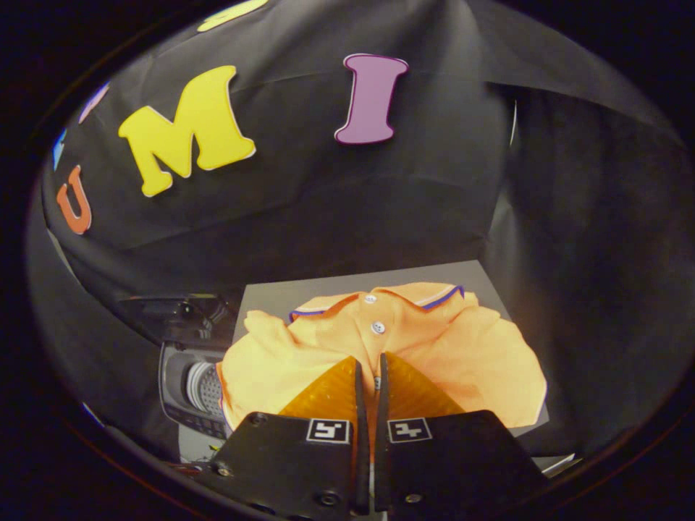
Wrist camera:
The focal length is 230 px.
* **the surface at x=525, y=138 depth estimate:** 332 millimetres.
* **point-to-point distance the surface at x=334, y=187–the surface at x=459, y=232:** 384 millimetres.
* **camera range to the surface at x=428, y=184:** 539 millimetres.
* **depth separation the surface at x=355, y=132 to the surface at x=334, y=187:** 106 millimetres.
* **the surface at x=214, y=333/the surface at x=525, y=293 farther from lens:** The surface at x=525, y=293.
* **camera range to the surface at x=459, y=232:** 623 millimetres.
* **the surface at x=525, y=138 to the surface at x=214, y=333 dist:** 857 millimetres.
